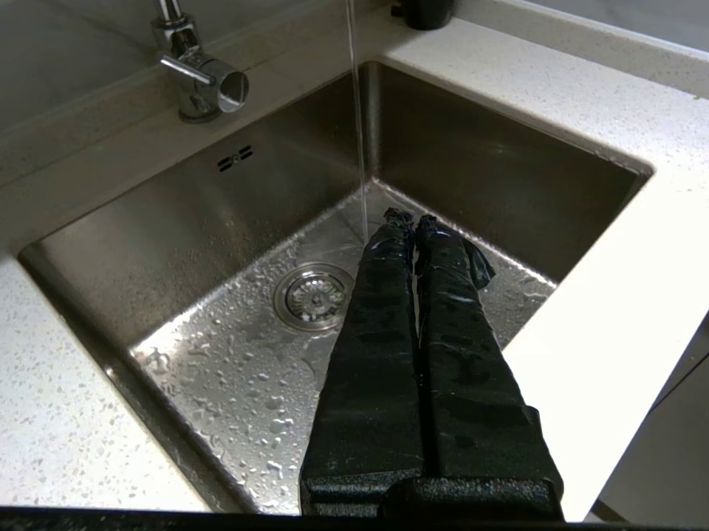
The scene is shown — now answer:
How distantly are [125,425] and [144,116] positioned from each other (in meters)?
0.395

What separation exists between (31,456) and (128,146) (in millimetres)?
352

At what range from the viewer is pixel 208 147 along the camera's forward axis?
0.557 metres

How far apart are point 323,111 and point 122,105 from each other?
0.813 ft

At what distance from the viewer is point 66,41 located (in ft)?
1.643

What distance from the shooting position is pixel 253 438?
0.532 meters

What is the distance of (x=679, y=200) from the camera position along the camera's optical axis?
452mm

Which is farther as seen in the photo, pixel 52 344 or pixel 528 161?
pixel 528 161

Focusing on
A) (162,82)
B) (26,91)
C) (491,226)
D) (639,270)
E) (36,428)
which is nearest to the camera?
(36,428)

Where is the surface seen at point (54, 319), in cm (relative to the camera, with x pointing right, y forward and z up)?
(-24.6, 40.0, -4.5)

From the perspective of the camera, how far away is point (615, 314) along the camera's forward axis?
1.216ft

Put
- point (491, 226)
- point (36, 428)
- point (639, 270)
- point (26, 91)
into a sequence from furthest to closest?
point (491, 226) > point (26, 91) > point (639, 270) > point (36, 428)

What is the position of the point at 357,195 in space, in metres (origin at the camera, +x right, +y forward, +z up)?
(0.007, 0.787, 0.113)

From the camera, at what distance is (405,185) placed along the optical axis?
0.774 meters

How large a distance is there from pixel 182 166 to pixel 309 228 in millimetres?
242

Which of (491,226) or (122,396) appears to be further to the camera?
(491,226)

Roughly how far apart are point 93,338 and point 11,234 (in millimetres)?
128

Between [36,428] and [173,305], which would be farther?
[173,305]

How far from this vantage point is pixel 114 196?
1.659 feet

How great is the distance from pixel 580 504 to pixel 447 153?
0.496 meters

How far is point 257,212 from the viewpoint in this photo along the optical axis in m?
0.662

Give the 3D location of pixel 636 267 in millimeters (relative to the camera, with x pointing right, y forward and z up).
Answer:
(239, 400, -2)

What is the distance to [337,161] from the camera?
0.728m
